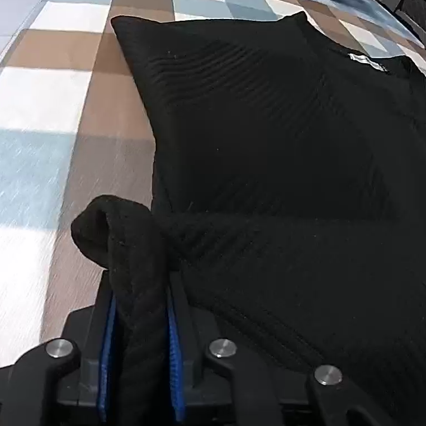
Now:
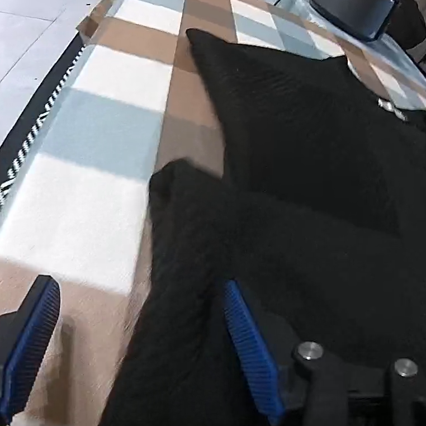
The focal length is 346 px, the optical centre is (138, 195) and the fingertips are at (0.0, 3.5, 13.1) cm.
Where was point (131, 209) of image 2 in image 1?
[34, 265]
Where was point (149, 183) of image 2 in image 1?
[57, 229]
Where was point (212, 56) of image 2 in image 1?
[139, 44]
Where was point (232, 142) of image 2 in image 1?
[163, 140]
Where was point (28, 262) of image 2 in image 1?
out of view
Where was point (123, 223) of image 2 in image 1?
[27, 283]
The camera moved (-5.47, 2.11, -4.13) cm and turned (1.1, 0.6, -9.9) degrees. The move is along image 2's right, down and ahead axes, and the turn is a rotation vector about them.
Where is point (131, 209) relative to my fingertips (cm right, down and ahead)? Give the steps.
In image 1: (34, 265)
Lens distortion: small
With the camera's turn undone = (34, 265) rotated by (-1.1, -0.6, 9.9) degrees = (19, 253)
Parallax in x = 19 - 131 = -112 px
Pixels from centre = 19 - 138 = -119 px
Depth = (focal length × move right - pixels from centre × move ahead) / parallax = (346 × (-5.47) - (-119) × (-4.13)) / (-112) = (-1892.62 - 491.47) / (-112) = -2384.09 / (-112) = 21.3 cm
Right of the camera = (x - centre x) × depth / focal length = (131 - 138) × 21.3 / 346 = -0.4 cm
Down from the camera = (y - centre y) × depth / focal length = (209 - 195) × 21.3 / 346 = 0.9 cm
Offset = (right, down, depth) - fingertips = (-0.4, 0.9, 21.3) - (0.0, 3.5, 13.1) = (-0.4, -2.6, 8.2) cm
If I closed now, would that point be between the fingertips? no
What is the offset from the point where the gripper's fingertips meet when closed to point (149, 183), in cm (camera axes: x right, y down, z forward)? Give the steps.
In image 1: (57, 229)
Lens distortion: small
With the camera's turn undone = (57, 229) rotated by (-1.1, -0.6, 9.9) degrees = (48, 221)
Parallax in x = 48 - 149 = -101 px
Pixels from centre = 48 - 138 = -90 px
Depth = (focal length × move right - pixels from centre × move ahead) / parallax = (346 × (-5.47) - (-90) × (-4.13)) / (-101) = (-1892.62 - 371.7) / (-101) = -2264.32 / (-101) = 22.4 cm
Right of the camera = (x - centre x) × depth / focal length = (149 - 138) × 22.4 / 346 = 0.7 cm
Down from the camera = (y - centre y) × depth / focal length = (183 - 195) × 22.4 / 346 = -0.8 cm
Offset = (right, down, depth) - fingertips = (0.7, -0.8, 22.4) - (0.0, 3.5, 13.1) = (0.7, -4.3, 9.3) cm
If I closed now, would that point be between the fingertips? no
